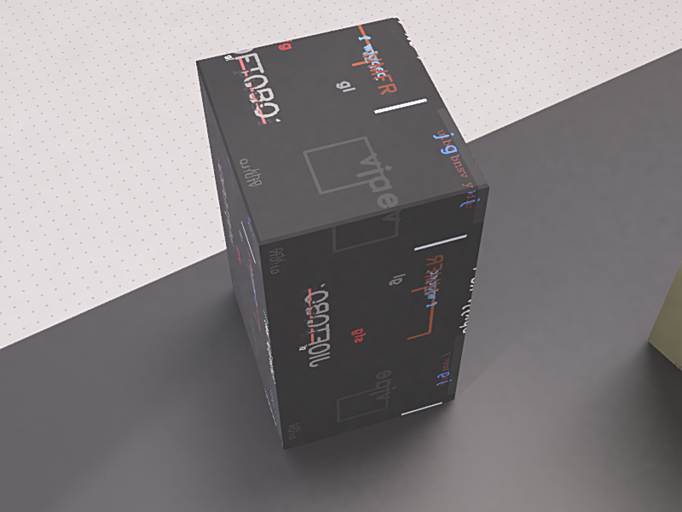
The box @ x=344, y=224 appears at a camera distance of 27.5 cm.
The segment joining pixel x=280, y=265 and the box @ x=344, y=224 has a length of 2.2 cm.
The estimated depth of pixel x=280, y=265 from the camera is 28.1 cm.
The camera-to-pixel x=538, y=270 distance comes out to 41.8 cm.
